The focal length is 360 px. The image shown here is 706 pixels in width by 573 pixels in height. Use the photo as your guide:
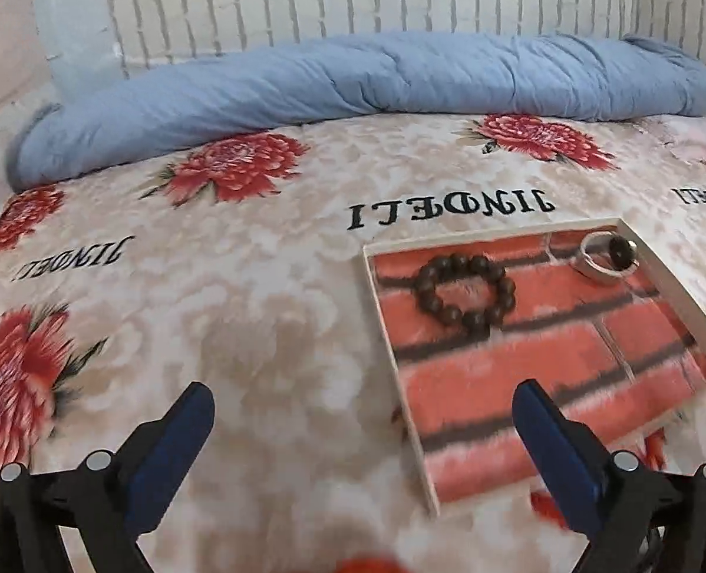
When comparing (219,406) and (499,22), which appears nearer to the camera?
(219,406)

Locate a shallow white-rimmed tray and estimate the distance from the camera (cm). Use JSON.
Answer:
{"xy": [674, 294], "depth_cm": 27.9}

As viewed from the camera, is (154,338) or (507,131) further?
(507,131)

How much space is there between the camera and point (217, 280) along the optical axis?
1.189 ft

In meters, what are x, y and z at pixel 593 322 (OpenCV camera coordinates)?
(0.225, 0.034, 0.288)

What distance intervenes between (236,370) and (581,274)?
1.150 feet

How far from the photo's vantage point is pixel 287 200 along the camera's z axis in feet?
1.530

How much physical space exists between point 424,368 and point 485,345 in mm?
56

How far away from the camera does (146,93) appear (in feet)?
2.061

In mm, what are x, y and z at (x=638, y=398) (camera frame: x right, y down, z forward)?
(238, 95, 225)

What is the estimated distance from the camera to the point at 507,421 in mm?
232

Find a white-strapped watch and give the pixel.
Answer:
[606, 260]

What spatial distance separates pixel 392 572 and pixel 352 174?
0.475 m

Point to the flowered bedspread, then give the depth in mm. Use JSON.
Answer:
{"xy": [126, 291], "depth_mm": 360}

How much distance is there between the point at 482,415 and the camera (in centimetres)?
23.9

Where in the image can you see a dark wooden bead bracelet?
[465,288]

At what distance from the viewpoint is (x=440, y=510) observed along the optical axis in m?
0.194

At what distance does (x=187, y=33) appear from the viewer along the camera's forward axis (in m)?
0.810

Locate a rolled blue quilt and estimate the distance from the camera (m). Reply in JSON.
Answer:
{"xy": [362, 85], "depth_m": 0.632}

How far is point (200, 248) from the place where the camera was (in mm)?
406

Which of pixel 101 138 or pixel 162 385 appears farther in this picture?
pixel 101 138

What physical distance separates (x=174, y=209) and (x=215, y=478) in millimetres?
400
